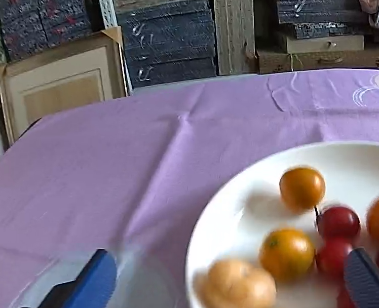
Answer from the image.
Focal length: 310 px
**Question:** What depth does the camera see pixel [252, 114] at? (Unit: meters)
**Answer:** Around 0.453m.

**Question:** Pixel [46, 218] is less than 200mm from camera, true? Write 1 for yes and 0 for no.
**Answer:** 0

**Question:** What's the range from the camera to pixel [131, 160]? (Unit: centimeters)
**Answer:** That's 40.4cm.

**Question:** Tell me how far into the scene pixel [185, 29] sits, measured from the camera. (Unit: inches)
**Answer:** Around 48.2in.

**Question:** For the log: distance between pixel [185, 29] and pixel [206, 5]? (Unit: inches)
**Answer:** The distance is about 5.3in.

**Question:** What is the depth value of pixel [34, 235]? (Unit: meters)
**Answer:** Somewhere near 0.309m.

